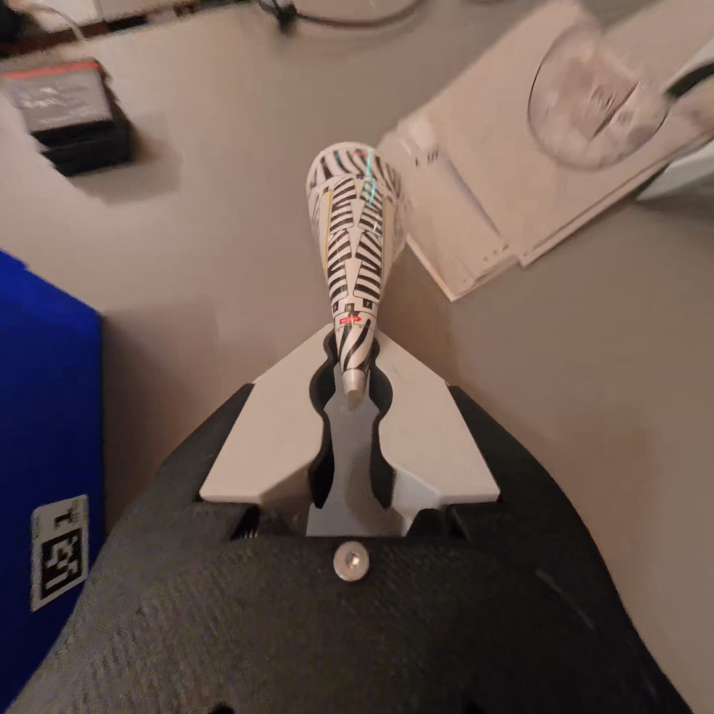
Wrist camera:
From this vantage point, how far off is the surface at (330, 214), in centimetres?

Estimated at 12.4 cm.

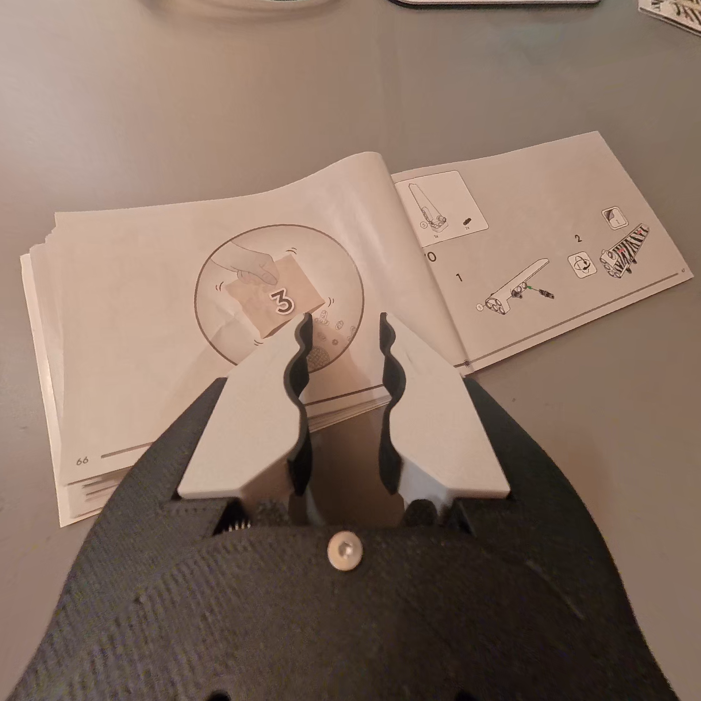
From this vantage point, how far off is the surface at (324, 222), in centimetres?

Estimated at 16.8 cm.

